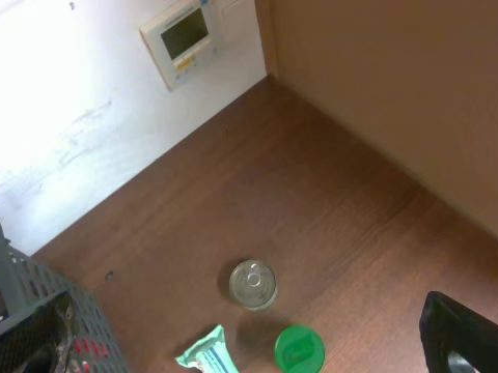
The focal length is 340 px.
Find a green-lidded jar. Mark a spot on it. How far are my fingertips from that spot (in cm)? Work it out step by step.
Where the fingertips would meet: pixel (250, 308), depth ≈ 9.5 cm
Green-lidded jar: pixel (299, 345), depth ≈ 43.7 cm
Forward = object depth - fingertip depth = 43.7 - 9.5 = 34.2 cm
Right of the fingertips ≈ 6.3 cm
Down from the fingertips ≈ 17.4 cm
Straight-line distance = √(forward² + right² + down²) = √(34.2² + 6.3² + 17.4²) = 38.9 cm
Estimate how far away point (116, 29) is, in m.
0.47
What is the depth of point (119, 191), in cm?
68.7
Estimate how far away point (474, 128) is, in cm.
44.6
